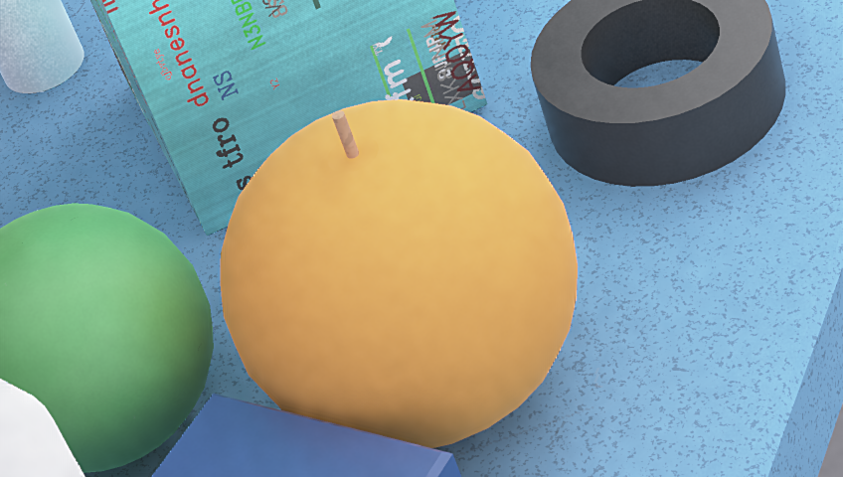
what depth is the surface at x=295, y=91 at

It's 55.1 cm away.

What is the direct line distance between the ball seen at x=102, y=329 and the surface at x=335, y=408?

Around 5.2 cm, point to point.

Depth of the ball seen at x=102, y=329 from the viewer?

The depth is 48.1 cm.

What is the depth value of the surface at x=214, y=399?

The camera is 47.7 cm from the surface at x=214, y=399.

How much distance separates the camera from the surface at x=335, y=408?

Roughly 46.5 cm.

